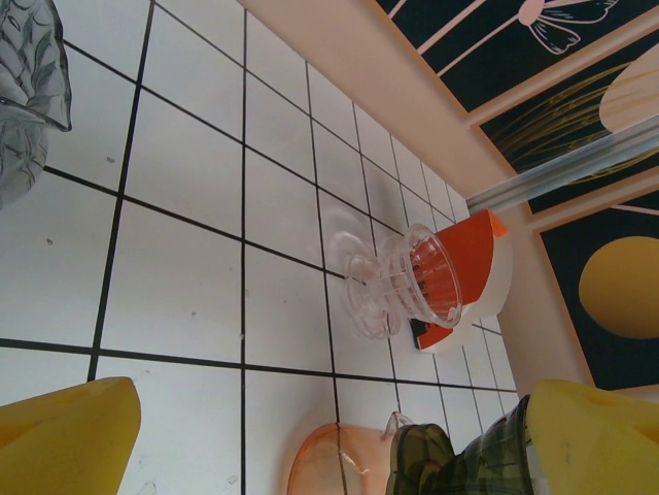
What's the camera depth reading for the orange saucer at (324, 464)? Tell me briefly. The camera is 31.1cm from the orange saucer at (324, 464).
What distance is there between the orange saucer at (324, 464) and the surface at (490, 356)? Tell me briefly. Straight line: 44.8cm.
At what distance from the camera does the surface at (413, 103) appear? Tell me briefly. 62.8cm.
Compute the norm of the vector from the surface at (413, 103) to the surface at (391, 368). Tell me briefly. I'd say 40.8cm.
please estimate depth for the surface at (319, 353)
Tell me briefly. About 35.5cm from the camera.
Looking at this photo, is the surface at (385, 158) or the surface at (391, 368) farther from where the picture was taken? Tell me briefly. The surface at (385, 158), by depth.
Compute the depth of the surface at (490, 356) in camera coordinates. Tell me briefly. 66.8cm.
